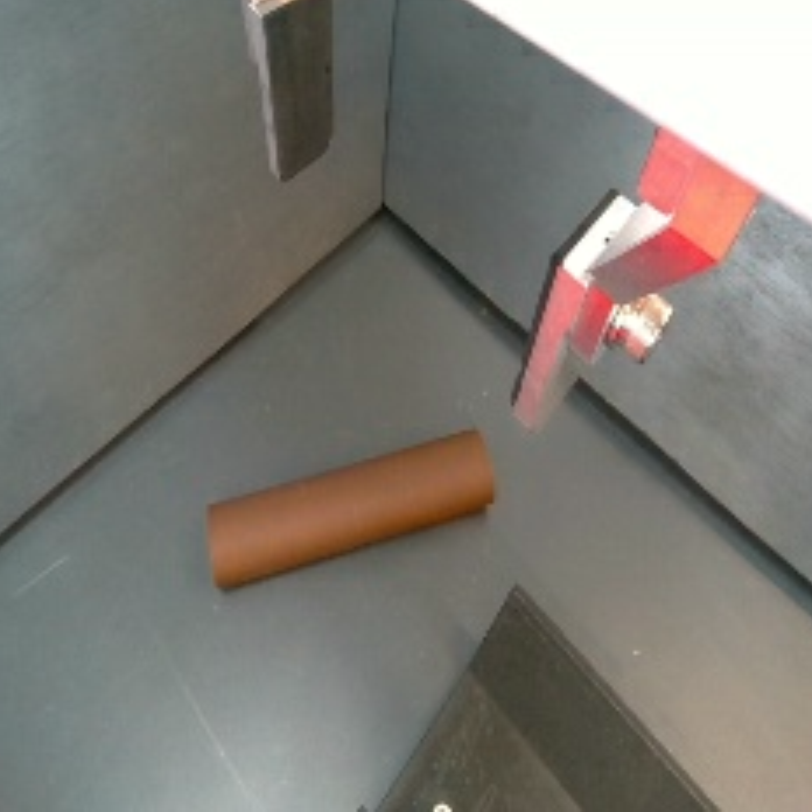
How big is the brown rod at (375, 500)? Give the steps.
True size: about 14.8 cm
Endpoints: (210, 549), (489, 468)
Apparent size = sqrt((489 - 210)^2 + (549 - 468)^2) = 291 px
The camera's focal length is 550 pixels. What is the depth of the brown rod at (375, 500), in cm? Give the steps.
Depth = focal length * true size / apparent size = 550 * 14.8 / 291 = 28.0 cm
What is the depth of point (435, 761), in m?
0.24
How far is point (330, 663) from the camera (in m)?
0.27
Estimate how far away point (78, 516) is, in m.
0.30
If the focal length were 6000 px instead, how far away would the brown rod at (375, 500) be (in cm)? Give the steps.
Depth = focal length * true size / apparent size = 6000 * 14.8 / 291 = 305.2 cm
